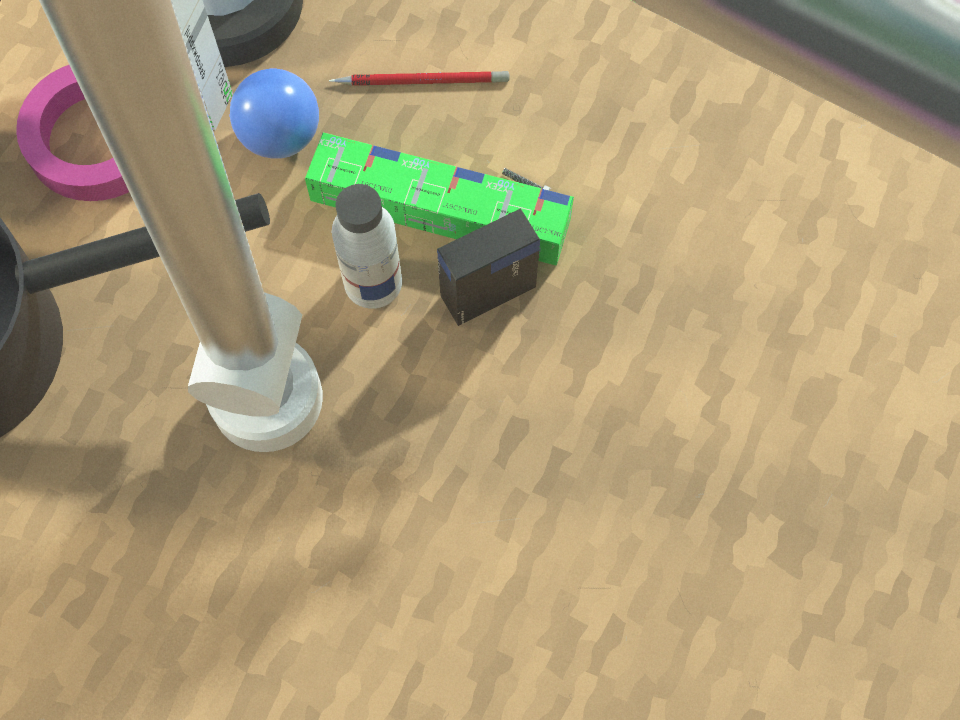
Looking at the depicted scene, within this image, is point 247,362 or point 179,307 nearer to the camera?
point 247,362

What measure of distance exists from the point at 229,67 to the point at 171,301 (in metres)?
0.205

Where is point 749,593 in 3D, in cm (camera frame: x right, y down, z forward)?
(18.3, 15.8, 87.7)

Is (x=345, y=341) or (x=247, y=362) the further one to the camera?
(x=345, y=341)

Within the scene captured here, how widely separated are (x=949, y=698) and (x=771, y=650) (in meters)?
0.119

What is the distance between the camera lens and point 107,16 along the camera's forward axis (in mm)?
466

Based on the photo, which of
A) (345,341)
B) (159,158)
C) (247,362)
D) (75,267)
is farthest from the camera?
(345,341)

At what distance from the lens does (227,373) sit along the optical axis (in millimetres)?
804

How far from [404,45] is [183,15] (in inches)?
8.18

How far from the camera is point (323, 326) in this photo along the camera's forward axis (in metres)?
0.949

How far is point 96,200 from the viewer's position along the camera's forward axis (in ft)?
3.235

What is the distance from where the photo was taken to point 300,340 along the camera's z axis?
3.099ft

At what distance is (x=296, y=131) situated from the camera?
3.131 feet

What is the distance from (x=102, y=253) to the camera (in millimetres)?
855

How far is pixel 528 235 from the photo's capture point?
885mm

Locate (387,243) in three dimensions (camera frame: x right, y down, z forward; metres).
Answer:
(-0.063, -0.079, 0.876)

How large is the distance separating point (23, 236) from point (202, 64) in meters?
0.190
